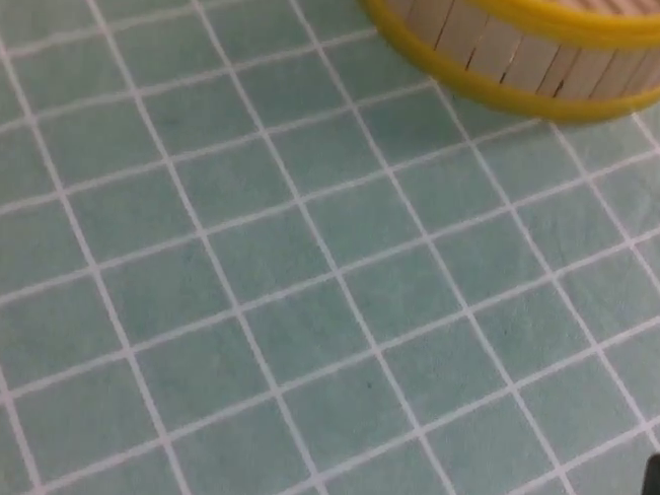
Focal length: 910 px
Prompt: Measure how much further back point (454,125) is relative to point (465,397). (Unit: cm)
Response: 7.5cm

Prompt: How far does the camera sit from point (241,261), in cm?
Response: 39.9cm

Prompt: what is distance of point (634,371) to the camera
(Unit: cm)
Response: 40.7cm

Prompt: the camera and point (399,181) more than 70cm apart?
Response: no

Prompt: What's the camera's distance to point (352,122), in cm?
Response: 44.9cm

